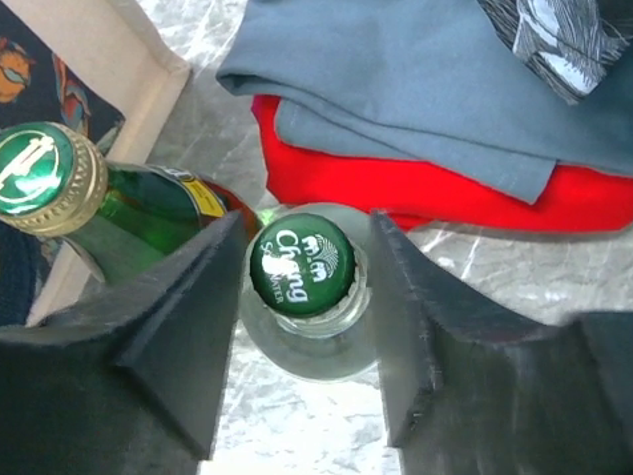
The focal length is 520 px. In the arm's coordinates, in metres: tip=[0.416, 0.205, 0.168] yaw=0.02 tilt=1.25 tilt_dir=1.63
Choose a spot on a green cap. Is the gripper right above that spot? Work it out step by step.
Green cap: at (302, 258)
Going straight down, the gripper lands at: (303, 227)
Error right in the picture ≈ 0.003 m
Error up in the picture ≈ -0.012 m
Picture right, in the arm's axes = (cos(yaw), sin(yaw)) = (cos(0.02), sin(0.02)) = (1.000, 0.020)
Picture up, in the arm's axes = (-sin(yaw), cos(yaw)) = (-0.020, 1.000)
Move = error right × picture right + error up × picture up = 0.003 × (1.000, 0.020) + (-0.012) × (-0.020, 1.000) = (0.003, -0.012) m
New position = tip + move = (0.416, 0.205) + (0.003, -0.012) = (0.419, 0.193) m
Length of the move = √(0.003² + (-0.012)²) = 0.012 m
Lined up (within 0.02 m)? 0.012 < 0.02, so yes
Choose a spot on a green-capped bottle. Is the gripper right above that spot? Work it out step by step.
Green-capped bottle: at (48, 181)
Going straight down, the gripper lands at: (303, 227)
Error right in the picture ≈ -0.057 m
Error up in the picture ≈ 0.003 m
Picture right, in the arm's axes = (cos(yaw), sin(yaw)) = (cos(0.02), sin(0.02)) = (1.000, 0.020)
Picture up, in the arm's axes = (-sin(yaw), cos(yaw)) = (-0.020, 1.000)
Move = error right × picture right + error up × picture up = -0.057 × (1.000, 0.020) + 0.003 × (-0.020, 1.000) = (-0.057, 0.002) m
New position = tip + move = (0.416, 0.205) + (-0.057, 0.002) = (0.359, 0.207) m
Length of the move = √((-0.057)² + 0.002²) = 0.057 m
Lined up (within 0.02 m)? 0.057 ≥ 0.02, so no
